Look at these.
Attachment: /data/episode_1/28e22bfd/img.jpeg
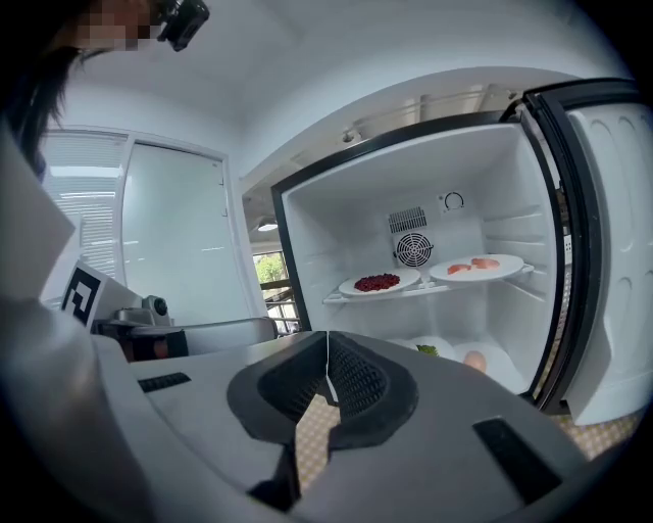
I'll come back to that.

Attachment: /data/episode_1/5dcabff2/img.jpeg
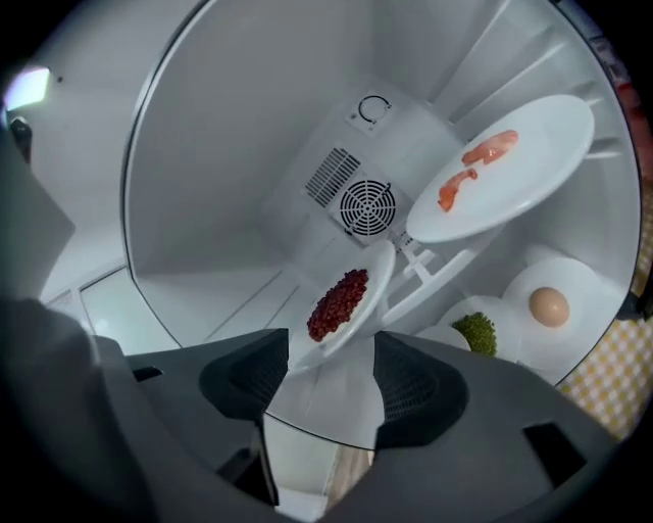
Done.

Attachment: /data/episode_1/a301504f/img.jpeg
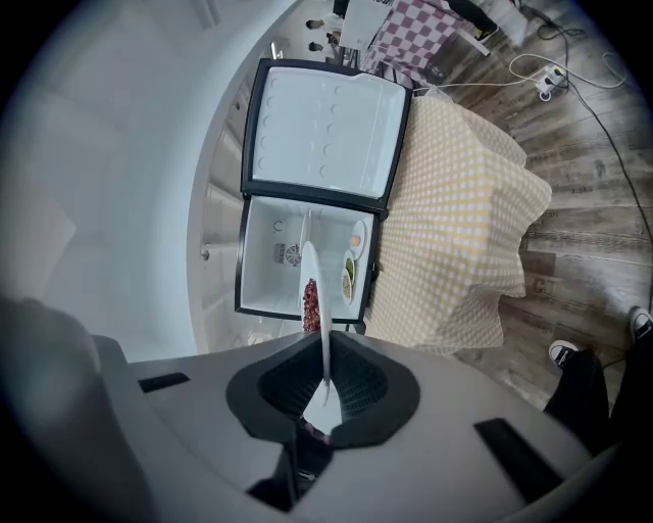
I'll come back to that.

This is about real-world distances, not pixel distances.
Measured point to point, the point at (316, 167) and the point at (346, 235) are 36.4 cm apart.
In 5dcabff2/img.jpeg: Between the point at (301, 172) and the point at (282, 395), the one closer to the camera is the point at (282, 395).
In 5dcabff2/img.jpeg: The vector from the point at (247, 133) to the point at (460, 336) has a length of 36.3 cm.
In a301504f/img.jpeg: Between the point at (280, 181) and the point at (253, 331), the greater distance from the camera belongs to the point at (253, 331).
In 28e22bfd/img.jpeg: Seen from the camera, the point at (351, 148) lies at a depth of 18.1 cm.
